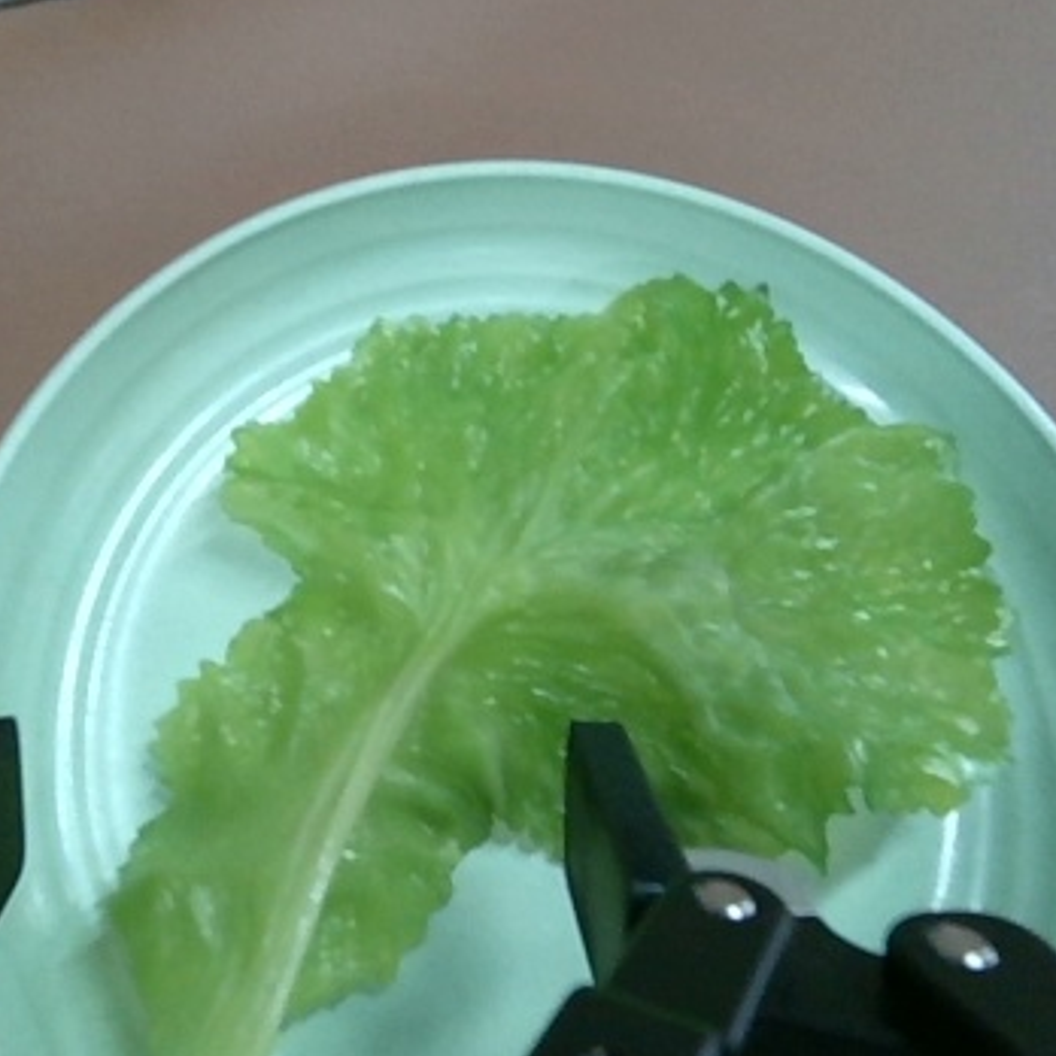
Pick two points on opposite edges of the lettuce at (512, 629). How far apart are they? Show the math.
Real size ≈ 14.0 cm
Opposite edges: (148, 758), (961, 471)
Apparent size = √((961 − 148)² + (758 − 471)²) = 862 px
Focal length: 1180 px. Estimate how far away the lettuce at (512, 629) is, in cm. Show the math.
Distance from the camera = focal length × real size ÷ apparent size = 1180 × 14.0 ÷ 862 = 19.2 cm
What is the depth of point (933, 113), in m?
0.279
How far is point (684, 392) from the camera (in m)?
0.214
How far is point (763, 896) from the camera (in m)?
0.110
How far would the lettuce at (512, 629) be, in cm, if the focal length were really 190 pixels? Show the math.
Distance from the camera = focal length × real size ÷ apparent size = 190 × 14.0 ÷ 862 = 3.1 cm
